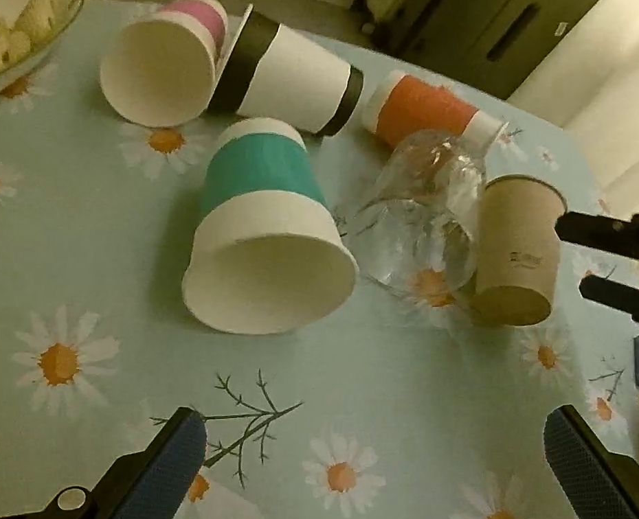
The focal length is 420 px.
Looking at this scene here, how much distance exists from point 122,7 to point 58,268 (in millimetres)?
263

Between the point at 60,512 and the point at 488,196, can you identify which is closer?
the point at 60,512

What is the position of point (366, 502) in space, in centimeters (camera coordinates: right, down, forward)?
(2.0, 11.5, 17.8)

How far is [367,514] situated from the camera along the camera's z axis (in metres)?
0.174

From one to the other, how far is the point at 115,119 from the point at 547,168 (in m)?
0.419

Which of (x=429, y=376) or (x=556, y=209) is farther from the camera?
(x=556, y=209)

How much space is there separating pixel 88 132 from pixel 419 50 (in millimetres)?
1078

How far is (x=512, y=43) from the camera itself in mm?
972

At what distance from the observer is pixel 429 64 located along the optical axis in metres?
1.084

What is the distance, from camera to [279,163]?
185mm

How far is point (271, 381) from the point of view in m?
0.196

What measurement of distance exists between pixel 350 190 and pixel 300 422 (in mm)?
154

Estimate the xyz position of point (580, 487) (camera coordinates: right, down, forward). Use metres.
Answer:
(0.060, 0.053, 0.075)

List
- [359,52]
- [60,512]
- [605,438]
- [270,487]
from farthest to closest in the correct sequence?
[359,52]
[605,438]
[270,487]
[60,512]

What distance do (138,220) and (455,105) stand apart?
21.6 cm

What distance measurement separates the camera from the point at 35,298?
17.2cm

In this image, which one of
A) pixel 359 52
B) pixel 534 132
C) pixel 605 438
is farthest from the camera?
pixel 534 132

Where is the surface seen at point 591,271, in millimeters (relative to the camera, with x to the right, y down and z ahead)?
(260, 7, 350)

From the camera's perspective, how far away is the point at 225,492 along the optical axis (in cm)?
16.1

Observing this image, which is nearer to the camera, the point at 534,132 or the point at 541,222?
the point at 541,222

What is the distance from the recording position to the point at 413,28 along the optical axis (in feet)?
3.534

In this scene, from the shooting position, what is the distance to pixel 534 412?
0.239 meters

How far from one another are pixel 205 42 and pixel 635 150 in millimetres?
1009
